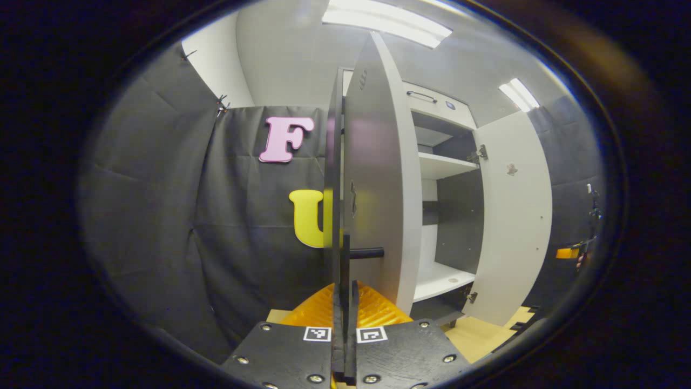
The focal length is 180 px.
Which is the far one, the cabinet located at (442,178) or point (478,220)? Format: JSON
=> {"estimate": "cabinet located at (442,178)"}
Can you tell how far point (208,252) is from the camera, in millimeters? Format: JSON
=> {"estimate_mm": 588}
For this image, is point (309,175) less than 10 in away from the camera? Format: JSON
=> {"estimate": false}
